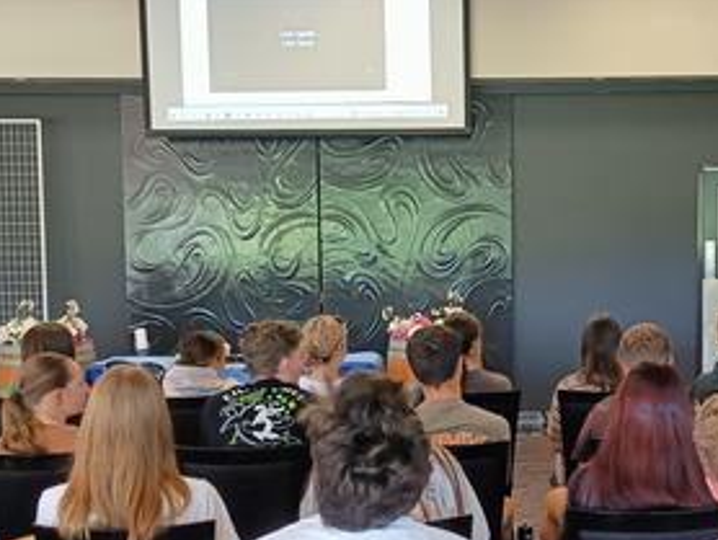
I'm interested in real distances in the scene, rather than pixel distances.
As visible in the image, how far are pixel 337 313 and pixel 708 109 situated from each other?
3.26 m

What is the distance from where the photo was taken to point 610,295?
906 cm

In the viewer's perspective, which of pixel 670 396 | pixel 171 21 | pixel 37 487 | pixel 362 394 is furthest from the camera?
pixel 171 21

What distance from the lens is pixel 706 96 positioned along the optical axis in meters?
8.95

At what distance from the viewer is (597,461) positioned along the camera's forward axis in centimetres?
305

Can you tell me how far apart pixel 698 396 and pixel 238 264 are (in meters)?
4.94

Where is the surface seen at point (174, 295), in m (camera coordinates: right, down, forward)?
(-1.37, 0.20, 9.17)

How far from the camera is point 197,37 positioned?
339 inches

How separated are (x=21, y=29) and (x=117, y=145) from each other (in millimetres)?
1061

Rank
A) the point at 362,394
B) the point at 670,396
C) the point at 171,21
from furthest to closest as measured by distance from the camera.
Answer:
the point at 171,21, the point at 670,396, the point at 362,394

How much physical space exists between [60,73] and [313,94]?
6.11 feet

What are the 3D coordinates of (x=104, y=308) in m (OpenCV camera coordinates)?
(-1.93, 0.31, 9.39)

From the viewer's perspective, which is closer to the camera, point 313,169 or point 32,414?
point 32,414

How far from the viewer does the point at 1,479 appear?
3.62 meters

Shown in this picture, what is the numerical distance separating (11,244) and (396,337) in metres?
3.13

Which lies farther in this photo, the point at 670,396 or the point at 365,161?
the point at 365,161

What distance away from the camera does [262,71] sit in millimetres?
8605

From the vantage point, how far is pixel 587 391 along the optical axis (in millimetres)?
4518

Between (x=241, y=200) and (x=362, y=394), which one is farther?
(x=241, y=200)

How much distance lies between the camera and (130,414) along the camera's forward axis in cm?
294

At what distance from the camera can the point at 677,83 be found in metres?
8.81

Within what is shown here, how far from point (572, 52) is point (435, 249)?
5.83ft

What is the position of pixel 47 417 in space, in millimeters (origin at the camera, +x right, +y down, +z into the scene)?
(-981, 473, 3892)
